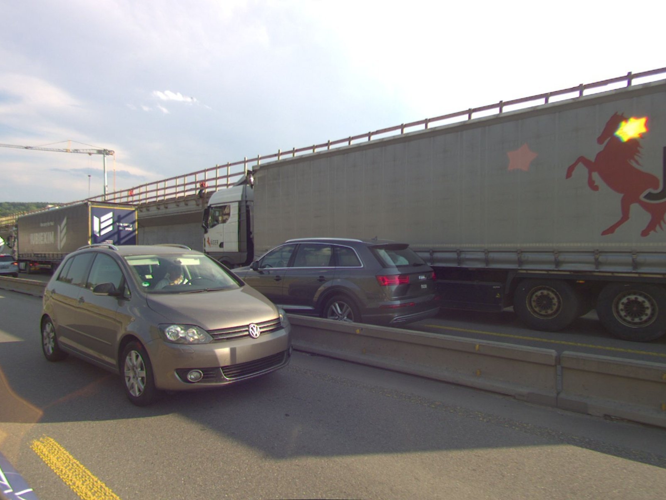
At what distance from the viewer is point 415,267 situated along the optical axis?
241 inches

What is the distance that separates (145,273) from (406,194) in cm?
556

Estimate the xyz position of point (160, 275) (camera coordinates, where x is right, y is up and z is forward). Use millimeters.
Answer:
(-2661, -377, 6331)

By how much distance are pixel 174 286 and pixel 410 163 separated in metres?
5.87

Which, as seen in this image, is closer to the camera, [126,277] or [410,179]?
[126,277]

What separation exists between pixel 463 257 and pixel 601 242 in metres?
2.30

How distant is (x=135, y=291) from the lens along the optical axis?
15.9 feet

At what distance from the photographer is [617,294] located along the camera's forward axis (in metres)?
8.38

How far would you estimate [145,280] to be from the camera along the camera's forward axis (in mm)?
6363

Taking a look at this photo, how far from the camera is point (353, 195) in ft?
33.3

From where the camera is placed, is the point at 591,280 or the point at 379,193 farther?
the point at 379,193

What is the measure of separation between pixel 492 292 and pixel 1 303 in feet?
46.2

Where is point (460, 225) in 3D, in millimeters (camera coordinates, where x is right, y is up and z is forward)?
(2561, 473, 8416)

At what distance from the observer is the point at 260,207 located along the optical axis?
40.5 feet

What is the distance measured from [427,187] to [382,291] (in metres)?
3.55

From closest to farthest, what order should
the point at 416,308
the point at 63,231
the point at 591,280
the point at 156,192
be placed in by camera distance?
the point at 416,308 < the point at 591,280 < the point at 63,231 < the point at 156,192

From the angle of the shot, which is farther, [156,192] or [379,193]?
[156,192]

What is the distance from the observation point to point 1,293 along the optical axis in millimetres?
16106

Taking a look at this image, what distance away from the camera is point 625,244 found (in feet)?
22.3

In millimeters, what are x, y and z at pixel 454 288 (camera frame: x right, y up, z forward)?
(1897, -589, 6564)

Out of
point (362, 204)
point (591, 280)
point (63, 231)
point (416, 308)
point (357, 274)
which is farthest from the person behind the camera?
point (63, 231)

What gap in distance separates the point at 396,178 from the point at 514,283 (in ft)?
10.7

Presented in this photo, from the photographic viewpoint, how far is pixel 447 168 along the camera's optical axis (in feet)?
28.3
